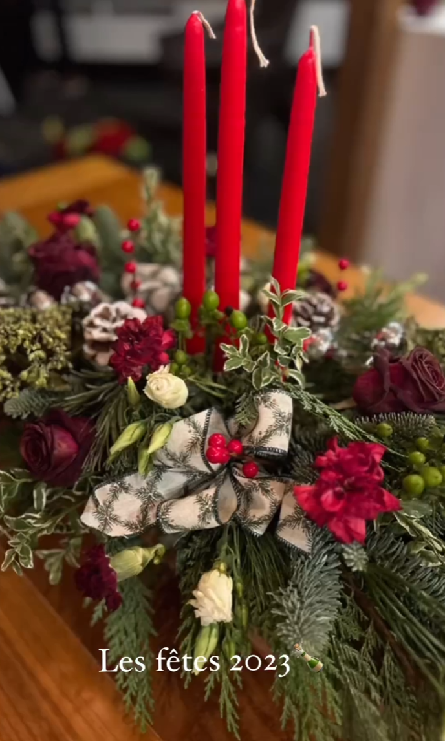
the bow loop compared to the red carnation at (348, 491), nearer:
The red carnation.
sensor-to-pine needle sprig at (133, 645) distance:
62.6 cm.
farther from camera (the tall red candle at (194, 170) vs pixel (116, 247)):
Pixel (116, 247).
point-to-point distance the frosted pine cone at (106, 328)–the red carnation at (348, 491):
22.1 cm.
